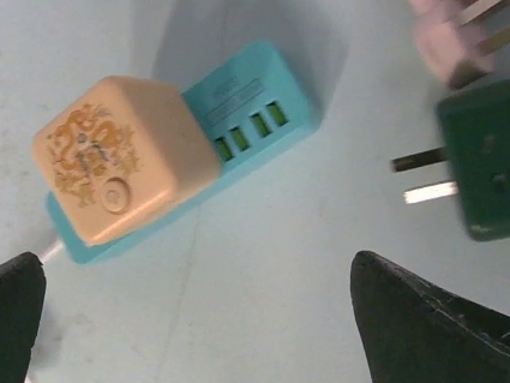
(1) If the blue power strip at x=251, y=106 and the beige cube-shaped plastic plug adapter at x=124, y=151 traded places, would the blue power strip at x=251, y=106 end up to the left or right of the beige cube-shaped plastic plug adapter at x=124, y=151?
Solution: left
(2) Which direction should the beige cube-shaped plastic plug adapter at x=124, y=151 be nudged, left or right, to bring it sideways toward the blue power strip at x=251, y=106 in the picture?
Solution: right
